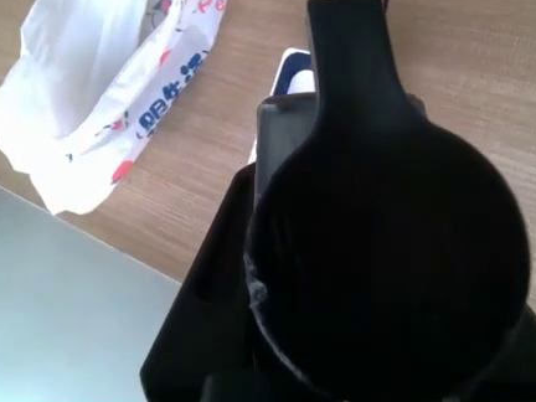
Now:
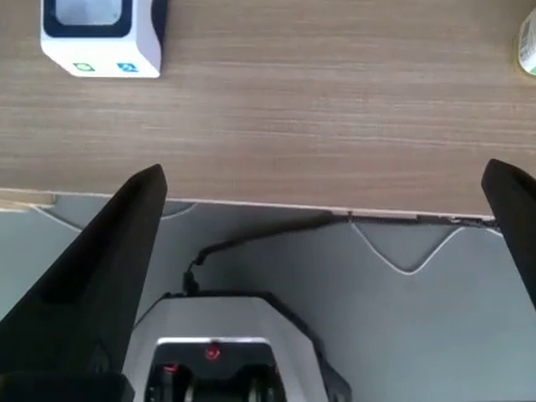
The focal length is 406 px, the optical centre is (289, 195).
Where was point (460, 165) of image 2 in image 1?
out of view
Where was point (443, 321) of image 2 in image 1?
out of view
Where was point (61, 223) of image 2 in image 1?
hidden
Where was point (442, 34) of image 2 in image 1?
out of view
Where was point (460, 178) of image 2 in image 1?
out of view
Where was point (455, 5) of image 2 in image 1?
out of view
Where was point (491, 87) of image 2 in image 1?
out of view
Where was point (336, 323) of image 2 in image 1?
out of view
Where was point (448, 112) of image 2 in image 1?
out of view
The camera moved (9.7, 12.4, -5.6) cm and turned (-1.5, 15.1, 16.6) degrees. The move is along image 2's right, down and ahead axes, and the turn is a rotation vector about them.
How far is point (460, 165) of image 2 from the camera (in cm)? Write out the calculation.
Same point in image 1: out of view, so can't triangulate
Depth ~ 35.6 cm
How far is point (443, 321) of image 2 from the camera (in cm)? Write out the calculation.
Same point in image 1: out of view, so can't triangulate
Depth ~ 99.3 cm
